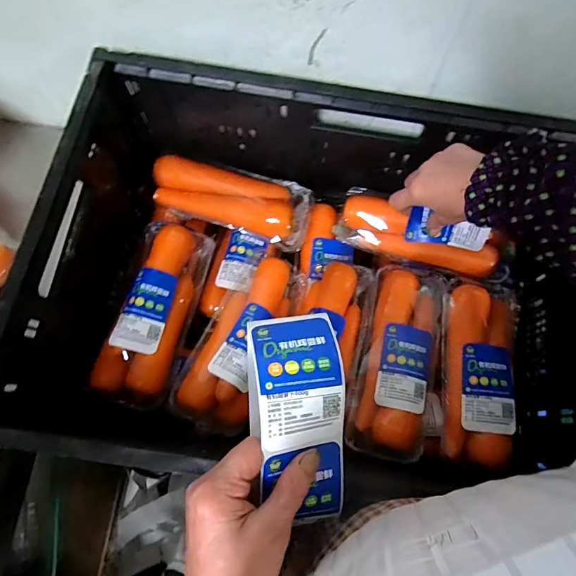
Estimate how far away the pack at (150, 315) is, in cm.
50.2
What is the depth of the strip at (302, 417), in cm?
29.2
